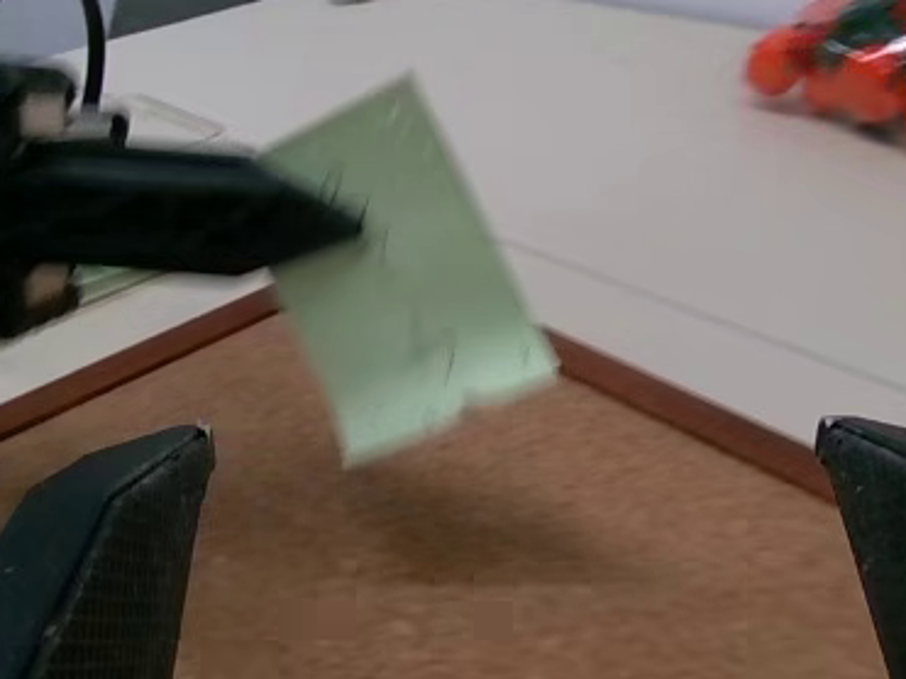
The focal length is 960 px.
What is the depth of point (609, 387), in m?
0.308
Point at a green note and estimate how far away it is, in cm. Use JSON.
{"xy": [406, 267], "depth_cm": 22.8}
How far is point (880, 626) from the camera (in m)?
0.092
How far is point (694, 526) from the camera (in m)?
0.255
